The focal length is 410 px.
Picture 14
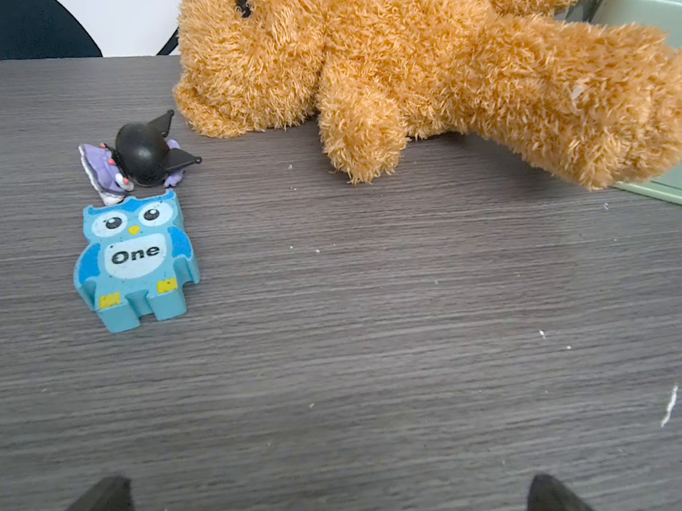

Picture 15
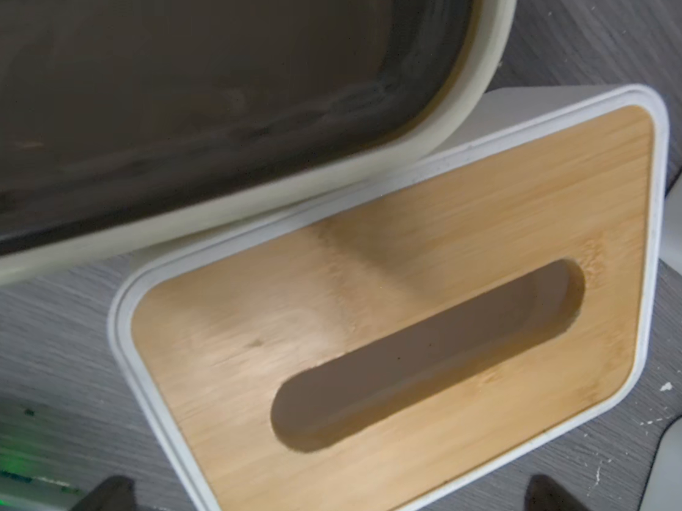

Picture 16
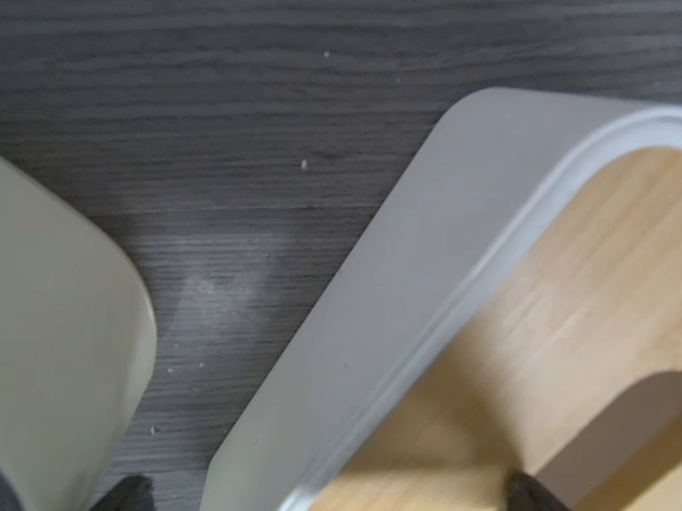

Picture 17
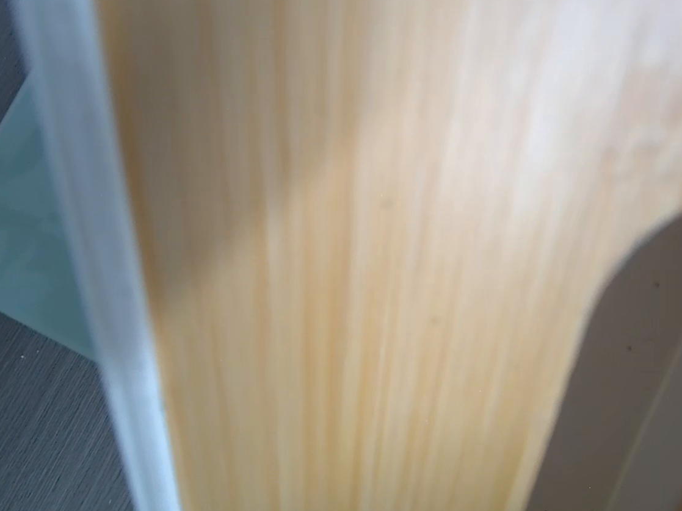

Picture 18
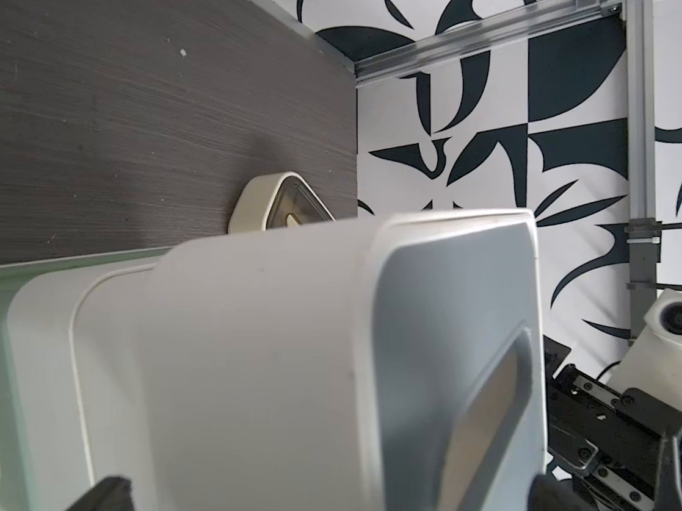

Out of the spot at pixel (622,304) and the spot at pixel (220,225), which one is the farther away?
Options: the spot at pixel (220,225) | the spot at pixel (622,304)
the spot at pixel (622,304)
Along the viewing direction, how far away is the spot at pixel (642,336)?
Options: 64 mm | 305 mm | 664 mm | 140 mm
305 mm
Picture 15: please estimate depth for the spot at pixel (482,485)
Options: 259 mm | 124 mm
259 mm
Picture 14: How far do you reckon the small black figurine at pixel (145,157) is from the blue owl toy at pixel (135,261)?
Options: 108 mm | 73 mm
73 mm
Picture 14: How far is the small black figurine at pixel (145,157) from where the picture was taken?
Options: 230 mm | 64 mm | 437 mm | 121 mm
230 mm
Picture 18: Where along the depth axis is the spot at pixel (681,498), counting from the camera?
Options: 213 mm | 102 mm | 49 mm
213 mm
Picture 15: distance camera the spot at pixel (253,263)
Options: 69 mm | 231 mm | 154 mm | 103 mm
103 mm
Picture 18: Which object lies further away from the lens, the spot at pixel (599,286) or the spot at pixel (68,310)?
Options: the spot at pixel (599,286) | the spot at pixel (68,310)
the spot at pixel (599,286)
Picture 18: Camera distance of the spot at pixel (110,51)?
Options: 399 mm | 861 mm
399 mm
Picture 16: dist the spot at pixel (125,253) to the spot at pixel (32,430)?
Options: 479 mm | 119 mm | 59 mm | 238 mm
59 mm
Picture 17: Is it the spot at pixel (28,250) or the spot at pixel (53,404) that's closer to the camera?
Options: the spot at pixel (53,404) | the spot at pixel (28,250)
the spot at pixel (28,250)
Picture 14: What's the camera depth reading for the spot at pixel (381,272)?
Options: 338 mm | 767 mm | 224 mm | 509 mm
224 mm
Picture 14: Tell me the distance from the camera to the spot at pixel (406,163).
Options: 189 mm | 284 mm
284 mm
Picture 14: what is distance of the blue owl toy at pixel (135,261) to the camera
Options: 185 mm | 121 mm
185 mm
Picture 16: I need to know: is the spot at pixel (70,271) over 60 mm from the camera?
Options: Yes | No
Yes
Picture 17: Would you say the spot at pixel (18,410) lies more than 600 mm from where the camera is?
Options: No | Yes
No
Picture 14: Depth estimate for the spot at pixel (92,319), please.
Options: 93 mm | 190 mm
190 mm
